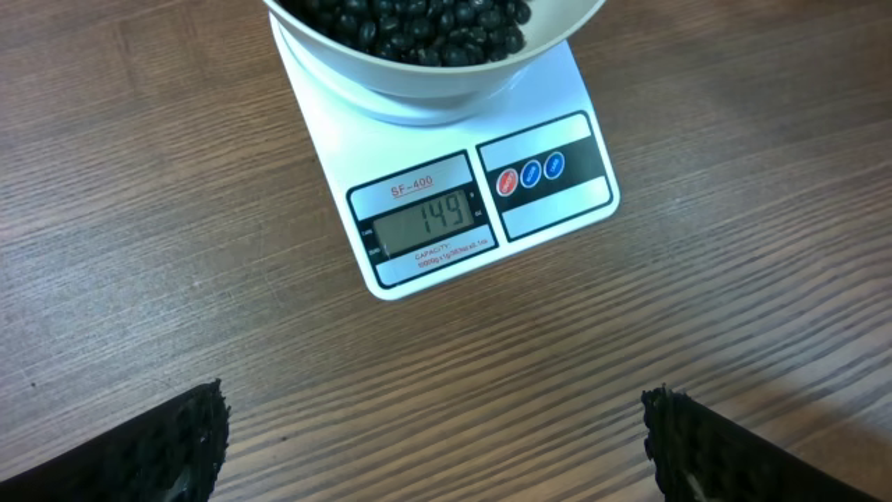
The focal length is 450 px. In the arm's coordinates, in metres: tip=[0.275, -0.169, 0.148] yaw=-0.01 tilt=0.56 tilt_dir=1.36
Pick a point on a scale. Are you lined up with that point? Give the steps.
Scale: pixel (471, 175)
Where the gripper would land: (410, 339)
Gap right in the picture ≈ 0.031 m
Gap up in the picture ≈ 0.088 m
Picture right, in the arm's axes = (cos(yaw), sin(yaw)) = (cos(-0.01), sin(-0.01)) = (1.000, -0.010)
Picture up, in the arm's axes = (-sin(yaw), cos(yaw)) = (0.010, 1.000)
Move = gap right * picture right + gap up * picture up = 0.031 * (1.000, -0.010) + 0.088 * (0.010, 1.000) = (0.032, 0.088) m
New position = tip + move = (0.275, -0.169) + (0.032, 0.088) = (0.307, -0.081) m
Length of the move = sqrt(0.032^2 + 0.088^2) = 0.094 m
Lined up (within 0.02 m)? 0.094 >= 0.02, so no
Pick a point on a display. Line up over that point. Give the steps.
Display: pixel (438, 216)
Where the gripper would land: (410, 339)
Gap right in the picture ≈ 0.013 m
Gap up in the picture ≈ 0.066 m
Picture right, in the arm's axes = (cos(yaw), sin(yaw)) = (cos(-0.01), sin(-0.01)) = (1.000, -0.010)
Picture up, in the arm's axes = (-sin(yaw), cos(yaw)) = (0.010, 1.000)
Move = gap right * picture right + gap up * picture up = 0.013 * (1.000, -0.010) + 0.066 * (0.010, 1.000) = (0.014, 0.066) m
New position = tip + move = (0.275, -0.169) + (0.014, 0.066) = (0.289, -0.103) m
Length of the move = sqrt(0.014^2 + 0.066^2) = 0.067 m
Lined up before moving (within 0.02 m)? 0.067 >= 0.02, so no
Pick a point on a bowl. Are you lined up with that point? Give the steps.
Bowl: pixel (397, 78)
Where the gripper would land: (410, 339)
Gap right in the picture ≈ -0.010 m
Gap up in the picture ≈ 0.105 m
Picture right, in the arm's axes = (cos(yaw), sin(yaw)) = (cos(-0.01), sin(-0.01)) = (1.000, -0.010)
Picture up, in the arm's axes = (-sin(yaw), cos(yaw)) = (0.010, 1.000)
Move = gap right * picture right + gap up * picture up = -0.010 * (1.000, -0.010) + 0.105 * (0.010, 1.000) = (-0.009, 0.105) m
New position = tip + move = (0.275, -0.169) + (-0.009, 0.105) = (0.266, -0.064) m
Length of the move = sqrt((-0.009)^2 + 0.105^2) = 0.105 m
Lined up (within 0.02 m)? 0.105 >= 0.02, so no
